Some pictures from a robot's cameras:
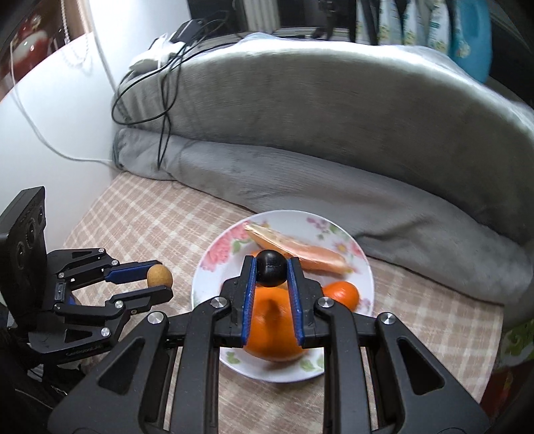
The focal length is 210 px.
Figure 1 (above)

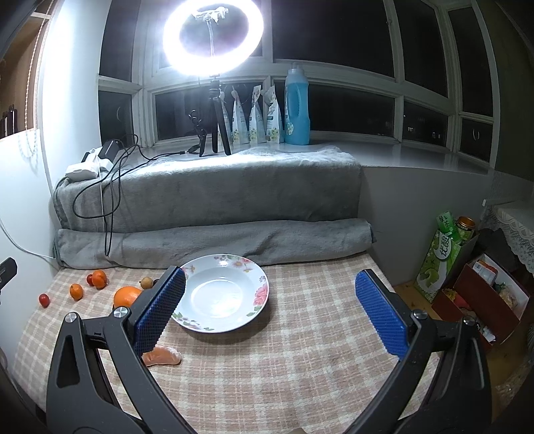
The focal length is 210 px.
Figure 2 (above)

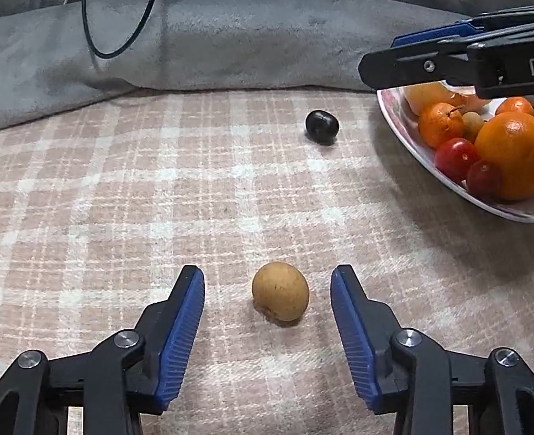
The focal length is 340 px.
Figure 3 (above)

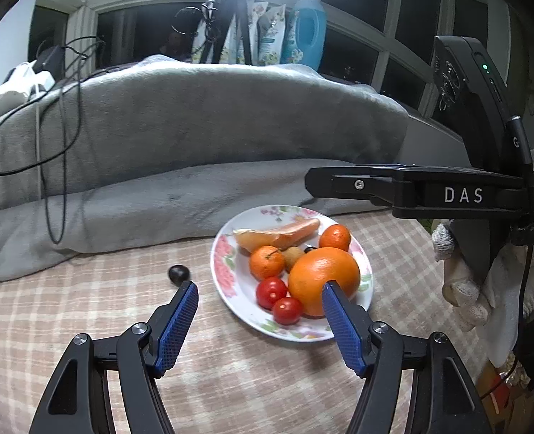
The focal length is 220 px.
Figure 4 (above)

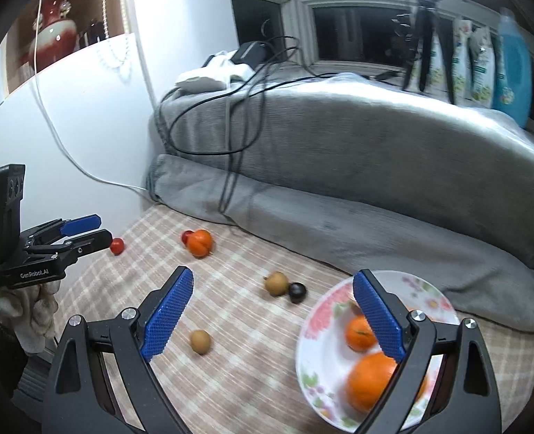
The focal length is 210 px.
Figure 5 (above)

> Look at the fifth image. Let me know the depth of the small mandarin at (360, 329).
Approximately 0.170 m
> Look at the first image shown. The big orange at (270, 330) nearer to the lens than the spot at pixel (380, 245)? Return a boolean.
True
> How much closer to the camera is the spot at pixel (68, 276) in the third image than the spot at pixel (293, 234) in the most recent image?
0.123 m
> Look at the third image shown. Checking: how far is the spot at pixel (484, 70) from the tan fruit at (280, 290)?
Approximately 0.120 m
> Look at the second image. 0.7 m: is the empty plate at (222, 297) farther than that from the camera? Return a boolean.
False
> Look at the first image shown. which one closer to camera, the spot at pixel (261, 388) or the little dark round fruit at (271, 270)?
The little dark round fruit at (271, 270)
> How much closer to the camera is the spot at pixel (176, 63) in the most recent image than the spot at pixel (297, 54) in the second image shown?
0.513 m
